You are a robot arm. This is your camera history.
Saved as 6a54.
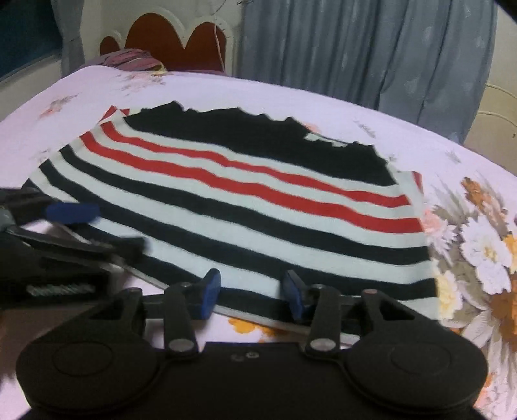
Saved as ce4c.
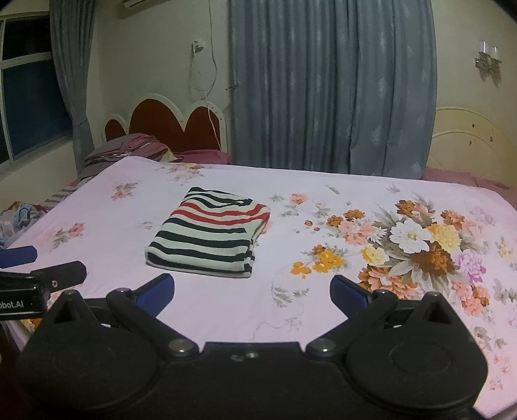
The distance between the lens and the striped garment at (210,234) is 1.7 feet.
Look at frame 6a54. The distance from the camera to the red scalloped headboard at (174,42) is 4.9 feet.
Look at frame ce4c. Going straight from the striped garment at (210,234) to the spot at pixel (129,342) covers 1.6 feet.
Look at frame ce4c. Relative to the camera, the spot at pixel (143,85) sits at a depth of 6.5 feet.
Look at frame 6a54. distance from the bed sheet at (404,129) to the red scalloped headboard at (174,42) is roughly 6.3 feet
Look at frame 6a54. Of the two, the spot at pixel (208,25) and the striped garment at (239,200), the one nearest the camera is the striped garment at (239,200).
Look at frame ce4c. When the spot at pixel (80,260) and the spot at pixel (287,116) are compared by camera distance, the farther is the spot at pixel (287,116).
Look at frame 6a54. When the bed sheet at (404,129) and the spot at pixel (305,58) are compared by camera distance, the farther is the spot at pixel (305,58).
